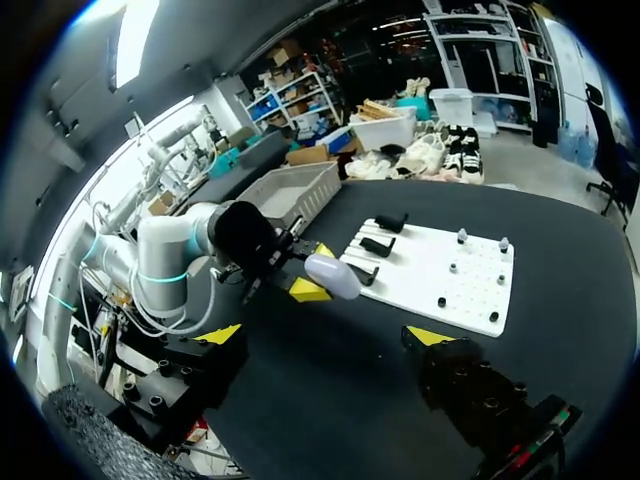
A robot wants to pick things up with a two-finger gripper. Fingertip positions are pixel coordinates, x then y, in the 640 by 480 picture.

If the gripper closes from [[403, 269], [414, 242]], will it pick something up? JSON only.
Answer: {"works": false, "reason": "misses"}

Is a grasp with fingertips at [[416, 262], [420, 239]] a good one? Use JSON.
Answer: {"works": false, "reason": "misses"}

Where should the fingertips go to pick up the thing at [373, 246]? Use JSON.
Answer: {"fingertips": [[368, 264], [383, 238]]}

